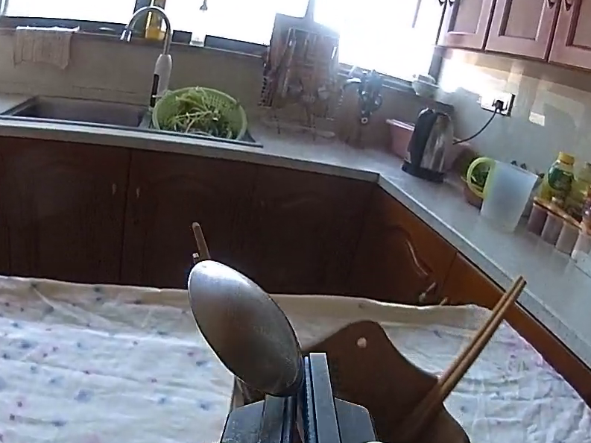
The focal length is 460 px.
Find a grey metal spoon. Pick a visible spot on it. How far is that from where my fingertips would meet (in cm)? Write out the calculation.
Where the fingertips would meet: pixel (291, 370), depth ≈ 13.1 cm
Grey metal spoon: pixel (244, 327), depth ≈ 10.0 cm
Forward = object depth - fingertip depth = 10.0 - 13.1 = -3.1 cm
Right of the fingertips ≈ -1.0 cm
Down from the fingertips ≈ -1.8 cm
Distance = sqrt(forward^2 + right^2 + down^2) = sqrt((-3.1)^2 + (-1.0)^2 + (-1.8)^2) = 3.7 cm
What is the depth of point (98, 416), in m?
0.370
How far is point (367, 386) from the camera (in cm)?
28.9
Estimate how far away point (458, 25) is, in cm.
141.2
